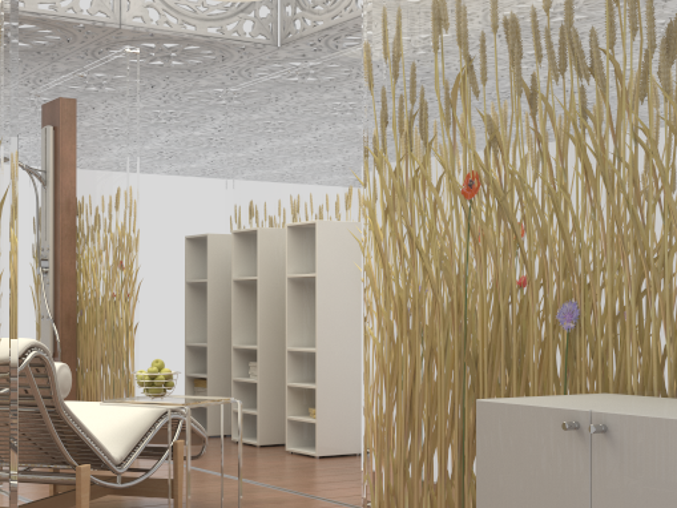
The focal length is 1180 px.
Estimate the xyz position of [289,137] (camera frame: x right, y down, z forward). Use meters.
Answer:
(-0.35, -0.81, 8.26)

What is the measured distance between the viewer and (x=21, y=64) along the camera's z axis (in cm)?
889

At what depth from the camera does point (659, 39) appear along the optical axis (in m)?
2.44

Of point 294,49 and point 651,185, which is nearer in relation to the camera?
point 651,185

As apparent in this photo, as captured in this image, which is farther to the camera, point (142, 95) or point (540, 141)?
point (142, 95)

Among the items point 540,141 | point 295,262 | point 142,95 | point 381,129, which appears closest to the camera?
point 540,141

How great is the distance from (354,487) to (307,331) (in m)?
1.75

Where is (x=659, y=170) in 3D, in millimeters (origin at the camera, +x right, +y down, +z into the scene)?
(639, -165, 2432)

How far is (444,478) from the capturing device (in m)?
2.94

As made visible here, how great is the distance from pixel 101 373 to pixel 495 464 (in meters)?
5.83

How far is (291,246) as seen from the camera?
24.9ft

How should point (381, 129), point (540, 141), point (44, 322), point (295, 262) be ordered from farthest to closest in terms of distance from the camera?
point (44, 322) → point (295, 262) → point (381, 129) → point (540, 141)

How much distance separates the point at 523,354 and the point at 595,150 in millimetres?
490

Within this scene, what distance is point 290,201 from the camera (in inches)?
324

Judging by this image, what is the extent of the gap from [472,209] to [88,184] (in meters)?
5.53

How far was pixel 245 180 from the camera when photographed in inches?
344

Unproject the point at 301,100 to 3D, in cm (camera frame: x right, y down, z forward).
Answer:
(-26, -105, 814)

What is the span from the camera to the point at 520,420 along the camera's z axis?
221 centimetres

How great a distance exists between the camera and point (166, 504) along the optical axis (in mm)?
5446

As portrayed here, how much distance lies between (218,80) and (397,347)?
6797mm

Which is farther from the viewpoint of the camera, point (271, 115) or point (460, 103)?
point (271, 115)

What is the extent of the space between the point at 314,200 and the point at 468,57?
5.08 meters

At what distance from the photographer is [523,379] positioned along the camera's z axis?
272 cm
